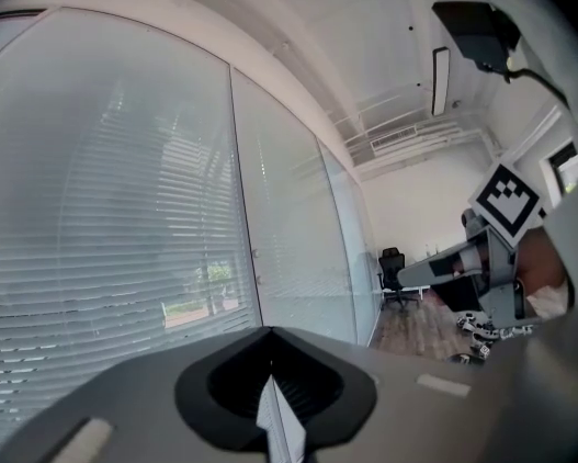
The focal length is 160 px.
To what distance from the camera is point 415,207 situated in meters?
2.718

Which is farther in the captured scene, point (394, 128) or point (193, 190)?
point (394, 128)

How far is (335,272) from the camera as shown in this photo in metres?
1.059

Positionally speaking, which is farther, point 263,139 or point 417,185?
point 417,185

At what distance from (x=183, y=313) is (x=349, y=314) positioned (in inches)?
45.84

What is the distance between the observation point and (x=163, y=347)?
0.818ft

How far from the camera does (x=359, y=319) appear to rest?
1.287 metres

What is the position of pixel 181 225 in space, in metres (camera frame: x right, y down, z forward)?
(-0.273, -0.020, 0.373)

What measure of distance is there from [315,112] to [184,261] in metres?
2.261

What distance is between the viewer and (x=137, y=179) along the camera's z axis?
30.1 cm

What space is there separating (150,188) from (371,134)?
11.515ft

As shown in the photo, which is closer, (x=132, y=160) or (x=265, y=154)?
(x=132, y=160)

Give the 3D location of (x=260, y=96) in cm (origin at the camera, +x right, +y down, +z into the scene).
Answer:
(-15.9, -86.5, 89.8)

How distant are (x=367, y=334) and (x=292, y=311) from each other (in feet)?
4.470

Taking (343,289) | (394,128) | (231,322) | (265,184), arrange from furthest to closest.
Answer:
1. (394,128)
2. (343,289)
3. (265,184)
4. (231,322)

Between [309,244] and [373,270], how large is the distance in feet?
5.901

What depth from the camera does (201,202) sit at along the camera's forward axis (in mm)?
437

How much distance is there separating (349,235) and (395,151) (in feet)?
7.060

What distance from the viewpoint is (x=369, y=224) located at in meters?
2.719

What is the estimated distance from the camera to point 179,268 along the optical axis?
0.339 meters

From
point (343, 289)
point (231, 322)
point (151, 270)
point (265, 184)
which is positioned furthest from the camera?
point (343, 289)

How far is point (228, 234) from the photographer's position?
486 millimetres

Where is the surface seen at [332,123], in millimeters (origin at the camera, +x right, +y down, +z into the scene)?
(786, -1887, 2649)
